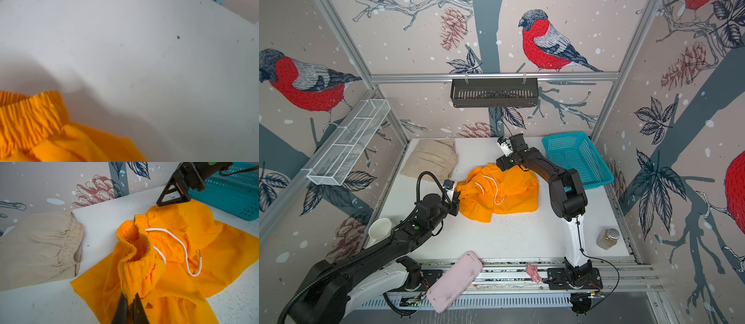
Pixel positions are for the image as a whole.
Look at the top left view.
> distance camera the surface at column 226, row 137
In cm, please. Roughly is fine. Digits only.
21
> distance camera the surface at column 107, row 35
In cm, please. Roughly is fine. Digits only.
23
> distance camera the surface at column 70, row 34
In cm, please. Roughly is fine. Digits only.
23
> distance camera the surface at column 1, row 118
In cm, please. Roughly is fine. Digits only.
11
